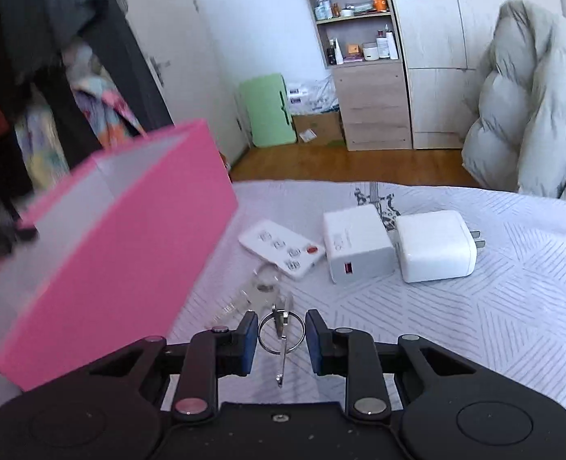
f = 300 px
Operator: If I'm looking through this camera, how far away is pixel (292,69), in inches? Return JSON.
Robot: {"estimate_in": 80.0}
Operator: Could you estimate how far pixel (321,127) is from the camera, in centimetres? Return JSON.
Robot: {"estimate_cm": 207.3}
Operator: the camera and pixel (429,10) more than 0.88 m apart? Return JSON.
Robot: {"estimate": true}
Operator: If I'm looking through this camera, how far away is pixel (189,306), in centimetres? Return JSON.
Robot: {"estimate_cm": 24.8}
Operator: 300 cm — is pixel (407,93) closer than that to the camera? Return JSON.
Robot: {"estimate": true}
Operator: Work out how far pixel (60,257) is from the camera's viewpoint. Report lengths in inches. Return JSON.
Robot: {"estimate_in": 12.0}
